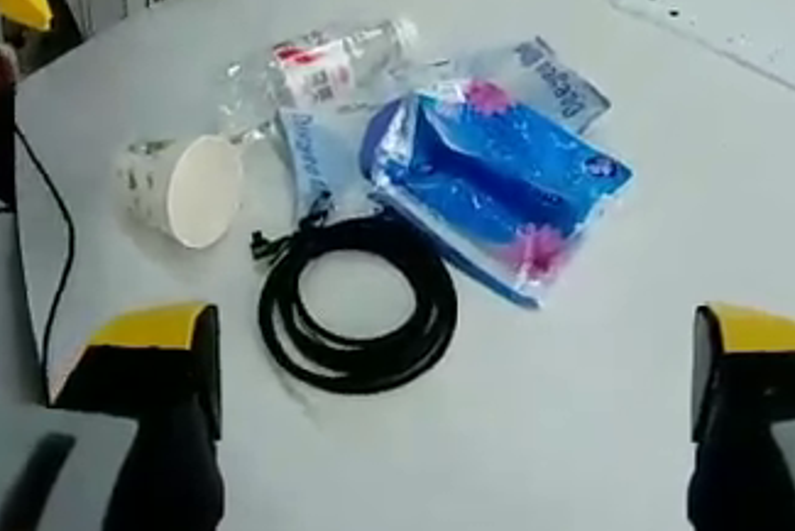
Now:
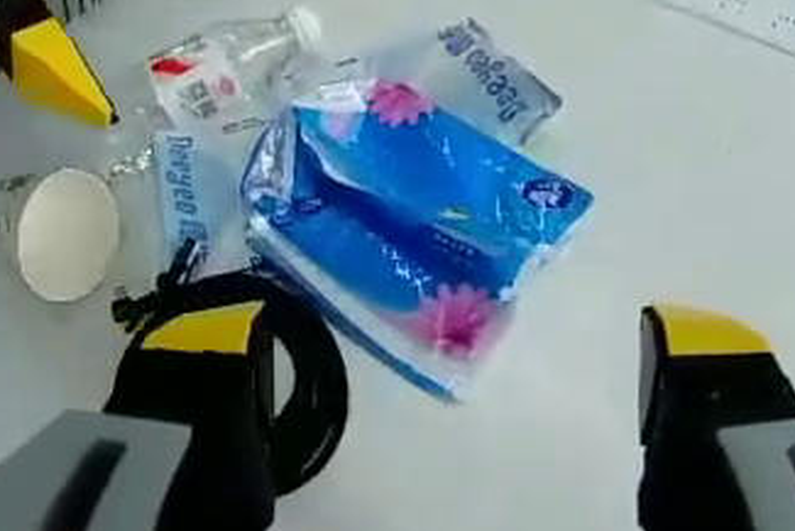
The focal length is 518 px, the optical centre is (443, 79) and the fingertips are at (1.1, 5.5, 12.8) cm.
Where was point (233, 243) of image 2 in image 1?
[357, 197]
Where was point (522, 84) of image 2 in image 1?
[581, 90]
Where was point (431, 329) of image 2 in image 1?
[521, 255]
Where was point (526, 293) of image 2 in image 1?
[591, 232]
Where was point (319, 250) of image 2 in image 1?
[435, 201]
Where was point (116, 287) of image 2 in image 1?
[251, 232]
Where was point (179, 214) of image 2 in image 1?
[308, 174]
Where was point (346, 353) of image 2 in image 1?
[454, 276]
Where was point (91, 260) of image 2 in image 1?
[225, 211]
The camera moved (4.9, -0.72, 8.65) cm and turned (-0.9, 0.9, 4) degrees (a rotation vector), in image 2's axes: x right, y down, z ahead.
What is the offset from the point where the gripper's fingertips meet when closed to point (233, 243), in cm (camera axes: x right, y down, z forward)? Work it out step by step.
Same point in image 1: (357, 197)
Lens distortion: too large to triangulate
Depth by eye: about 23.3 cm
Right of the camera: about -10.5 cm
Down from the camera: about 8.2 cm
From the fingertips = (right, down, depth) - fingertips = (-10.5, 8.2, 23.3) - (1.1, 5.5, 12.8) = (-11.6, 2.7, 10.5) cm
Is that point where the fingertips would close? no
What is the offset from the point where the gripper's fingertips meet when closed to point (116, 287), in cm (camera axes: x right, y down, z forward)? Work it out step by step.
Same point in image 1: (251, 232)
Lens distortion: too large to triangulate
Depth by eye: about 22.3 cm
Right of the camera: about -17.9 cm
Down from the camera: about 11.3 cm
From the fingertips = (right, down, depth) - fingertips = (-17.9, 11.3, 22.3) - (1.1, 5.5, 12.8) = (-19.0, 5.8, 9.5) cm
Is that point where the fingertips would close? no
